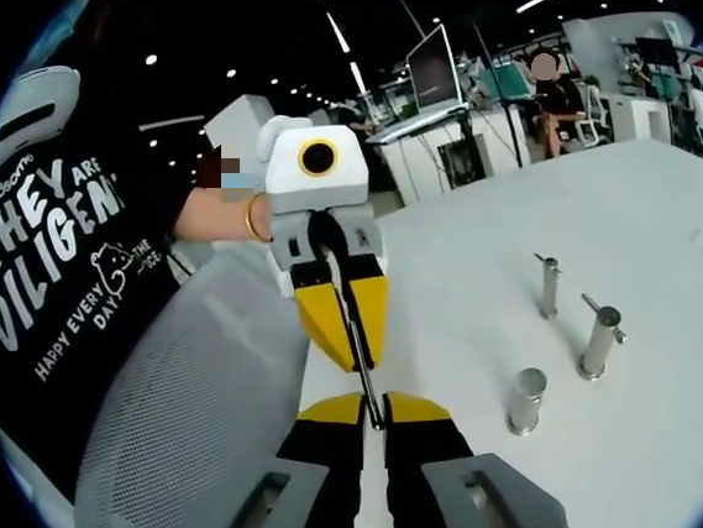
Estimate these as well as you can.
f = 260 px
In the depth comparison of the spot at (206,434) and the spot at (391,87), the closer one is the spot at (206,434).
Of the spot at (251,120) and the spot at (309,192), the lower depth value goes to the spot at (309,192).
The camera depth at the spot at (267,320) is 33.8 cm.
The spot at (475,404) has a depth from the camera of 16.9 cm.
The range from the camera to the spot at (316,277) is 14.2 cm.
The spot at (251,120) lies at a distance from the spot at (206,434) of about 435.3 cm.
The Euclidean distance from the spot at (267,320) to the spot at (309,192) measures 21.8 cm.
